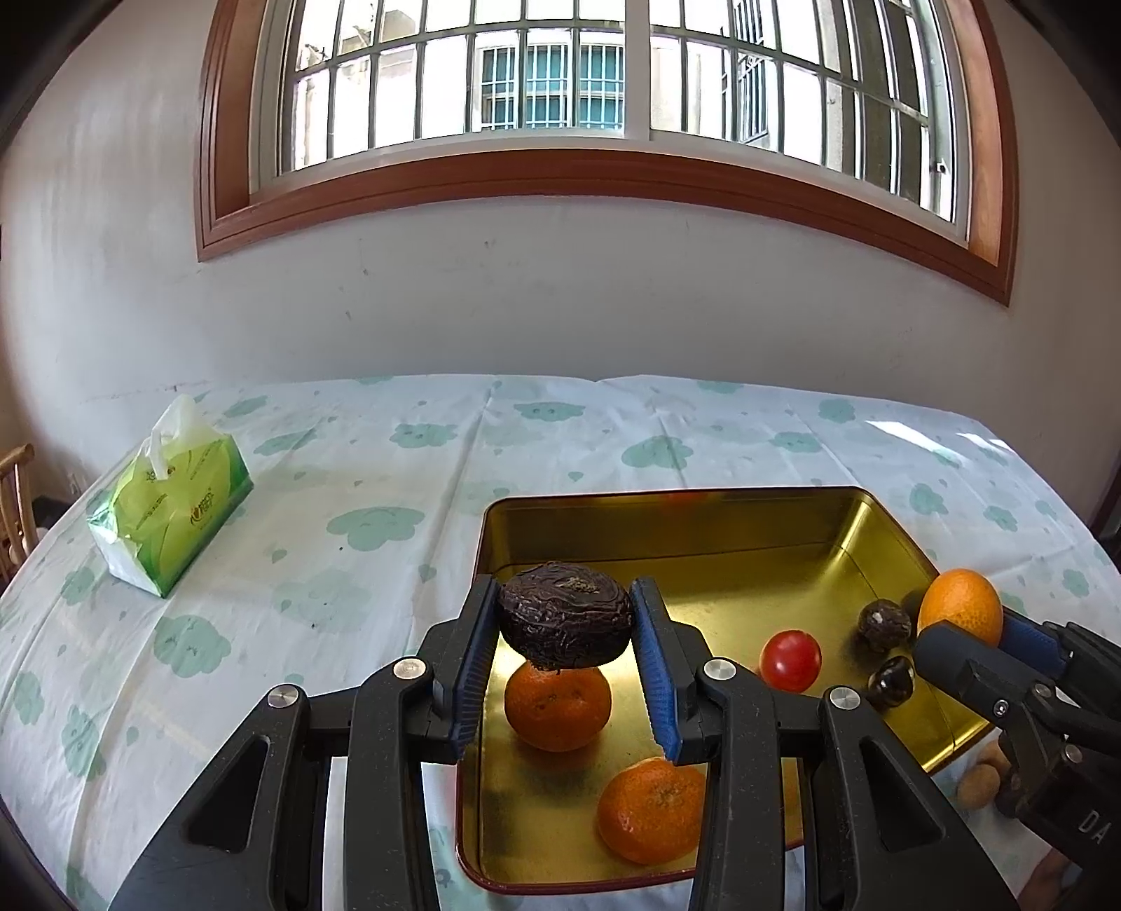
Question: Suppose we store range-from-camera for the dark wrinkled passion fruit located at (566,614) and the green tissue pack. Which gets the minimum of the two ranges, the green tissue pack or the dark wrinkled passion fruit located at (566,614)?
Answer: the dark wrinkled passion fruit

Question: Knock the green tissue pack into the red tomato located at (792,656): which way does the red tomato located at (792,656) go on camera, right or left?
Answer: right

Question: A person stands across from the camera looking straight at it. To that person, is the dark wrinkled passion fruit located at (566,614) on the right or left side of the green tissue pack?
Answer: left

Question: After spinning the image a half circle, would the red tomato located at (792,656) lie right or left of centre?
Answer: left

Question: Stretching a string straight from the camera to each, which of the dark wrinkled passion fruit located at (566,614) or the green tissue pack needs less string?
Answer: the dark wrinkled passion fruit

